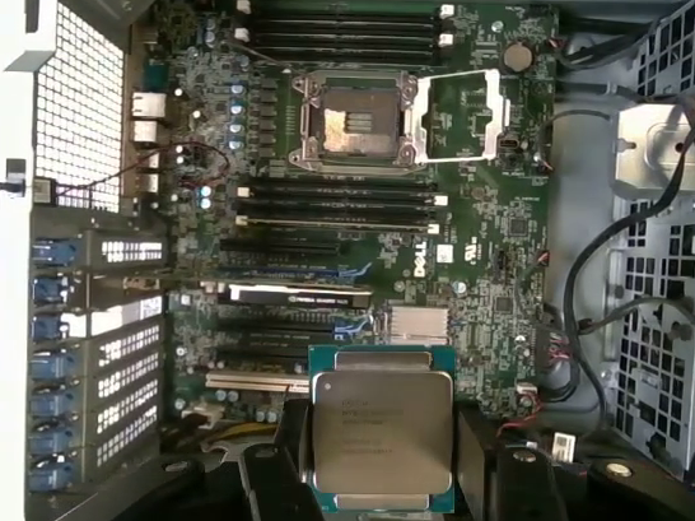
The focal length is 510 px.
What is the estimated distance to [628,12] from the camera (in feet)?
1.242

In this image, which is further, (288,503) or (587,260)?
(587,260)

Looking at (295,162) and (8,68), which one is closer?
(8,68)

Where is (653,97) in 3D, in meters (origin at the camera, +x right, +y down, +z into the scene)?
(0.215, -0.114, 0.352)

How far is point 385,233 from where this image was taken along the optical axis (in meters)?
0.379

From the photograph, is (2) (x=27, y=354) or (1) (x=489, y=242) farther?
(1) (x=489, y=242)

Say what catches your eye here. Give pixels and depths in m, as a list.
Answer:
- pale silvery square chip [379,432]: 0.154 m

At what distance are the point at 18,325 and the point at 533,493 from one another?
0.789ft

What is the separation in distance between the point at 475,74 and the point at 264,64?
0.158m

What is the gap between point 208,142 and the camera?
1.249 ft

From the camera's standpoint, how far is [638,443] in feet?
1.142

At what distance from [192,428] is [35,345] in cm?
12.8

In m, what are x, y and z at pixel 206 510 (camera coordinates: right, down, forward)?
(-0.028, 0.050, 0.099)

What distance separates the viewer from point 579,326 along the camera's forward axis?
1.232 feet

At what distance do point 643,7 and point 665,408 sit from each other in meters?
0.287

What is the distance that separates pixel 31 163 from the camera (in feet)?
0.773

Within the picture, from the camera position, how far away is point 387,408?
0.507ft

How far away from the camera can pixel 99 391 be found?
0.969ft
